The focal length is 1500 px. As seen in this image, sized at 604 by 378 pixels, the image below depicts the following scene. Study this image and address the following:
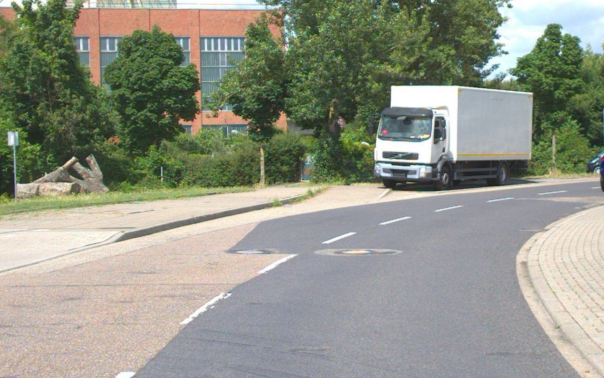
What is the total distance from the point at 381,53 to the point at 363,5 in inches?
72.7

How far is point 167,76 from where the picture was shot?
68796 mm

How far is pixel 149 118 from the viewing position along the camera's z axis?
69547 mm

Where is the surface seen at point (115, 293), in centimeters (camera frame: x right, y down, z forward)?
(-208, 115, 1676)

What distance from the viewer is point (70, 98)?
62.9 meters

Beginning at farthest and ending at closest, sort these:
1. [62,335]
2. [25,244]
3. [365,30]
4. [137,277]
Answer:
[365,30], [25,244], [137,277], [62,335]

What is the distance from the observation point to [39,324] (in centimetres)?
1395

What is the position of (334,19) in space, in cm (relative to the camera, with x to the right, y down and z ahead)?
(114, -585, 5203)

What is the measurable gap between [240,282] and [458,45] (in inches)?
1586

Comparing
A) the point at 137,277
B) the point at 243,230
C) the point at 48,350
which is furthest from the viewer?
the point at 243,230

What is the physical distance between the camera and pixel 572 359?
37.9ft

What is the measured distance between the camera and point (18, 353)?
1178 cm

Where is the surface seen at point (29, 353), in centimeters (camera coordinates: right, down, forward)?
(-214, 128, 1180)

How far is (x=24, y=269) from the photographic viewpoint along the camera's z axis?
20465mm

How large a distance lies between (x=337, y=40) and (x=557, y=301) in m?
37.0

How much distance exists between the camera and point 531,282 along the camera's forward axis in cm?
1835

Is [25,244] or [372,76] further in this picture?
[372,76]

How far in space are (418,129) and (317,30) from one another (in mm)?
4931

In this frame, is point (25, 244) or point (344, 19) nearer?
point (25, 244)

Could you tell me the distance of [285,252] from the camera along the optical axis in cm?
2333

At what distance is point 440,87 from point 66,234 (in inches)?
1071

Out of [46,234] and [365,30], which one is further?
[365,30]

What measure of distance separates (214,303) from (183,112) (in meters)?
55.9
